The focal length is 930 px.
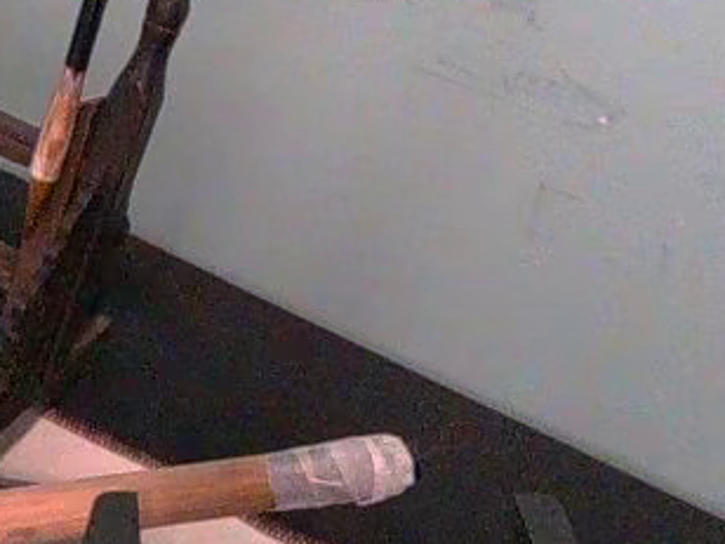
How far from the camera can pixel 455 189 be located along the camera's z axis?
451 millimetres

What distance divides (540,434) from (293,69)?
219 millimetres

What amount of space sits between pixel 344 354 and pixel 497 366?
0.258ft

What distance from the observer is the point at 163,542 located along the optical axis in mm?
316

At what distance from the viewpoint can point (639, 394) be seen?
18.65 inches

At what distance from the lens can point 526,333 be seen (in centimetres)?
47.3

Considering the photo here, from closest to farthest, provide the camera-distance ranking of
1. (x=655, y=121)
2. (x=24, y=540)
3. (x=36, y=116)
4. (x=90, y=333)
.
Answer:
1. (x=24, y=540)
2. (x=90, y=333)
3. (x=655, y=121)
4. (x=36, y=116)

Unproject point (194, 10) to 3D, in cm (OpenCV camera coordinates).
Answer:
(-8.2, -12.7, 44.0)

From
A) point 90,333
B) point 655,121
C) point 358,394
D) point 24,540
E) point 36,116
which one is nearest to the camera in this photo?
point 24,540

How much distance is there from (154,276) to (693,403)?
27.3 cm

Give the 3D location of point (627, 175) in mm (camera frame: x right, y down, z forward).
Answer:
(120, -44, 432)

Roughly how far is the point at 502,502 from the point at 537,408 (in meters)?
0.085

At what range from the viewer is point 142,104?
0.925 feet

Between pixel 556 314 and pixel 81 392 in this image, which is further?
pixel 556 314

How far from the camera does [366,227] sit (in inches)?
18.42

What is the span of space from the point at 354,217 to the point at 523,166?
8.7cm

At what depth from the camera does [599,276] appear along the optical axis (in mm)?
454

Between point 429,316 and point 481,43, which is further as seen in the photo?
point 429,316

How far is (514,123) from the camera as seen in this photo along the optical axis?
1.418 feet

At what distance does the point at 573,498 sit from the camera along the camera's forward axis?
0.438 m

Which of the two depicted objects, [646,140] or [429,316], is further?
[429,316]

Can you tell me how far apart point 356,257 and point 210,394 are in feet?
0.376

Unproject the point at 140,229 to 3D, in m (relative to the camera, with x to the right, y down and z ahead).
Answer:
(-0.120, -0.023, 0.494)
